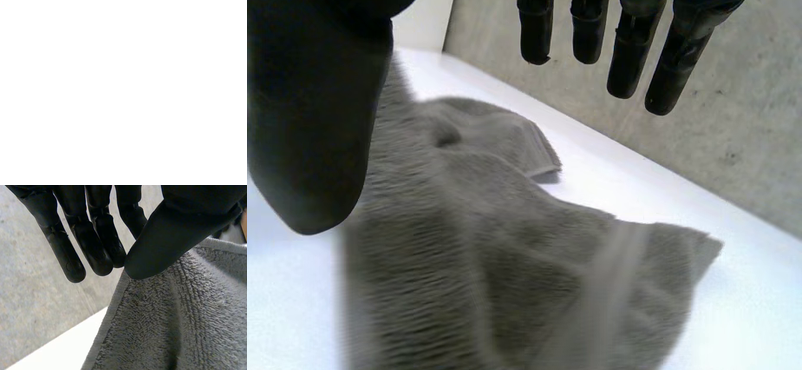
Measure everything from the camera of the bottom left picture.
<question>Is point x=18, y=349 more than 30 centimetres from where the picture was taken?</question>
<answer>Yes</answer>
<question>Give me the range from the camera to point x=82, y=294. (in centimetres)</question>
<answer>69.8 centimetres</answer>
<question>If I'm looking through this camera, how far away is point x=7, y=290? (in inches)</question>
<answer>23.0 inches</answer>
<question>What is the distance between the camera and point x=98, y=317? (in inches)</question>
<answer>25.5 inches</answer>
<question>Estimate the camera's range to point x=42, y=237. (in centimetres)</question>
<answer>64.0 centimetres</answer>
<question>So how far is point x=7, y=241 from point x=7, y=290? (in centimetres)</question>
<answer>18.2 centimetres</answer>
